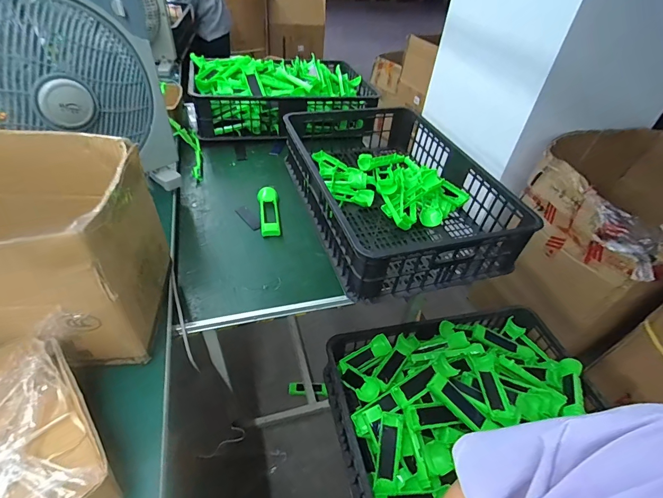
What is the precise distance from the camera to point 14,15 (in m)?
0.535

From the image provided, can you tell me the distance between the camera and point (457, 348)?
0.839 metres

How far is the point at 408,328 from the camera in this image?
95.0cm

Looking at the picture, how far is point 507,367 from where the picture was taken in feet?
2.571

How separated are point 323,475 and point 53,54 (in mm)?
1270

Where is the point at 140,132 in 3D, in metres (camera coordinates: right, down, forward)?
(-0.423, -0.258, 0.770)

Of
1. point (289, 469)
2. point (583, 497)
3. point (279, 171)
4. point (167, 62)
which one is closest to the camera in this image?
point (583, 497)

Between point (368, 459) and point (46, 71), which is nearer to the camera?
point (46, 71)

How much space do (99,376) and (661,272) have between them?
1.459m

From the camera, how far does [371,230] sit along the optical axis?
838 mm

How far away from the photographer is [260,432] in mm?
1156

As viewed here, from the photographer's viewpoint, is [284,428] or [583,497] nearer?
[583,497]

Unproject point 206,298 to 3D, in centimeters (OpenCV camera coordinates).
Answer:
(-24.0, 9.4, 66.6)

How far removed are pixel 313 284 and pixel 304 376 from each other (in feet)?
2.210

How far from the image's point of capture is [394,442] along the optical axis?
2.279ft

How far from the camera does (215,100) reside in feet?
3.411

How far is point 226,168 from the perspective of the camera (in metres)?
1.020

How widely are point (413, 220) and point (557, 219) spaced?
2.264ft

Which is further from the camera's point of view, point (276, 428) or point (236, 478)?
point (276, 428)

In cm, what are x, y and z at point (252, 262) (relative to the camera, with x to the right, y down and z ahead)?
(-16.9, 2.9, 74.6)

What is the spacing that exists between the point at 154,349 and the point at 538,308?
1.441 meters

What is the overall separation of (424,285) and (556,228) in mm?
790

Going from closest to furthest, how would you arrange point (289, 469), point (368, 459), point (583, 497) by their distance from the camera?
point (583, 497)
point (368, 459)
point (289, 469)
